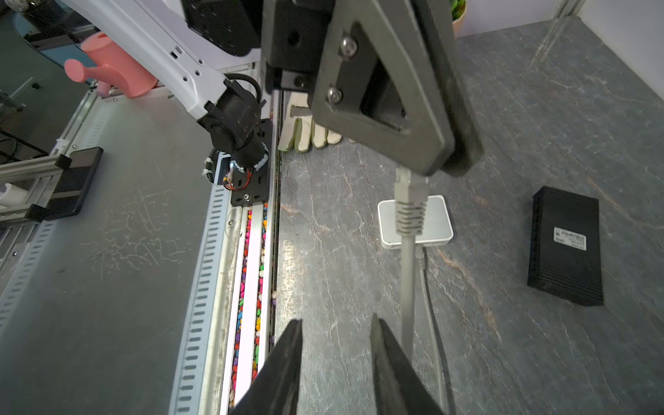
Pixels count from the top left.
Between the spot at pixel x=502, y=17 and the spot at pixel x=360, y=53, the one more in the foreground is the spot at pixel x=360, y=53.
Between the spot at pixel x=158, y=200 and the spot at pixel x=293, y=331, the one more in the foreground is the spot at pixel x=293, y=331.
In camera coordinates, the spot at pixel x=171, y=281 has a depth of 0.392 meters.
The spot at pixel x=260, y=150 is at a depth of 0.447 meters.
Along the camera's viewing axis, the spot at pixel x=266, y=218 is 0.425 meters out.
The segment joining the spot at pixel x=171, y=281 and the spot at pixel x=158, y=200 has a length of 0.171 meters.
